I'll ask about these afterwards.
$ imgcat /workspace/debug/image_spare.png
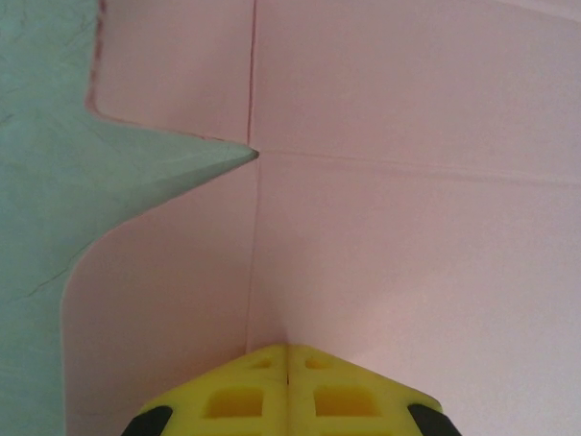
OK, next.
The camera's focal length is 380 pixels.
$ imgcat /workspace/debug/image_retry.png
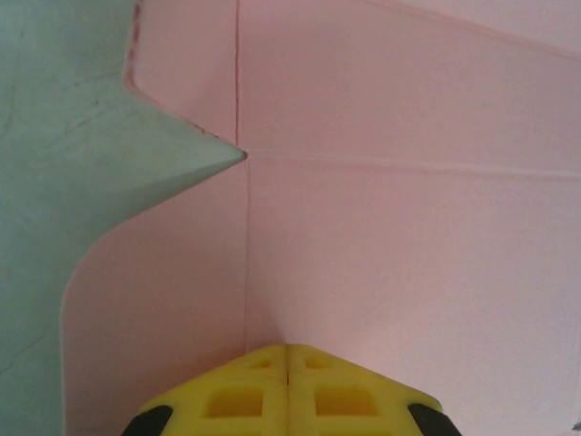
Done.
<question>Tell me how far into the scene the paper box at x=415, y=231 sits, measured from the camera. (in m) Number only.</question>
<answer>0.108</answer>
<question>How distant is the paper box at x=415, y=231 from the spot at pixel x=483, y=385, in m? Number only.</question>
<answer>0.066</answer>
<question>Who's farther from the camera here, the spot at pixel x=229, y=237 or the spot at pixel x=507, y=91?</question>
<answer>spot at pixel x=507, y=91</answer>
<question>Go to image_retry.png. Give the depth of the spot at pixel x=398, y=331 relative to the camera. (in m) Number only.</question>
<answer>0.109</answer>
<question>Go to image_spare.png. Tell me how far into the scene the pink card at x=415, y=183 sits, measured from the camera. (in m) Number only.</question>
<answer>0.095</answer>
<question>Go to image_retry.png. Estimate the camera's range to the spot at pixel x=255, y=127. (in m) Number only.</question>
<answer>0.085</answer>
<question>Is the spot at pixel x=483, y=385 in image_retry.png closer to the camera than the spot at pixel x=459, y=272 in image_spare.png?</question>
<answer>Nope.</answer>
